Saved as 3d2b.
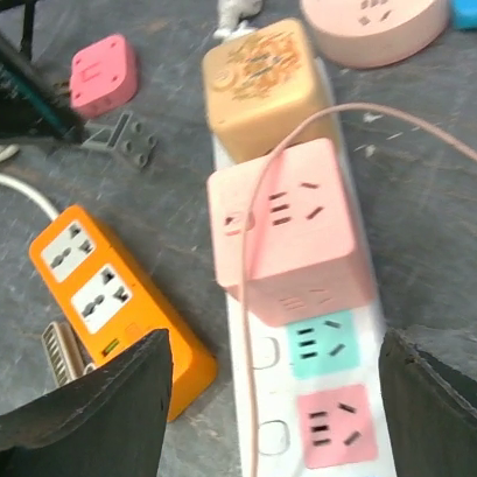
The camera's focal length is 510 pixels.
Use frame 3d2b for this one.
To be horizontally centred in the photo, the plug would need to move left.
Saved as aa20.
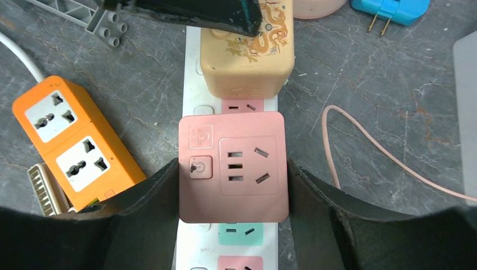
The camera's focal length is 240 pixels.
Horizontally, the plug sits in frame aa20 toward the right.
